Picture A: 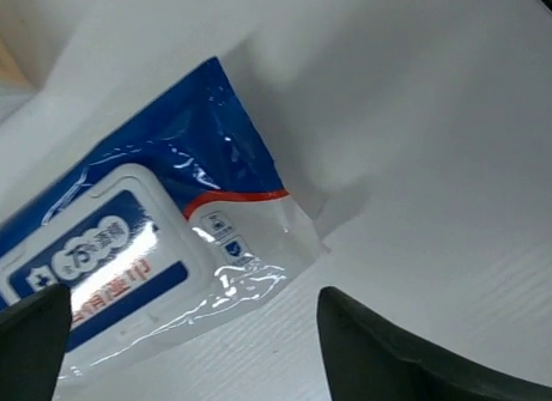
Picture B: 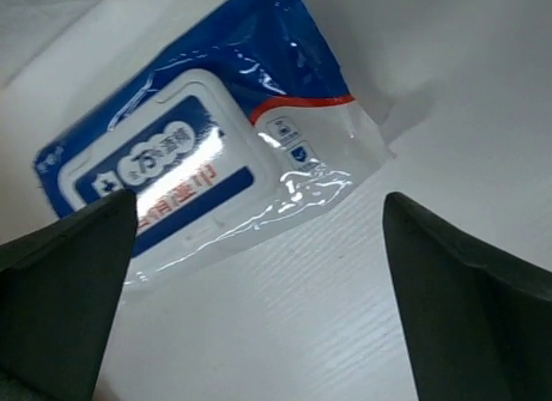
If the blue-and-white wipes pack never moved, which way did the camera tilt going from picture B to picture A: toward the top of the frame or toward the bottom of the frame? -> toward the top of the frame
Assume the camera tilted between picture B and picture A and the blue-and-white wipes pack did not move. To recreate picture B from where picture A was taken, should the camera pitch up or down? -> down
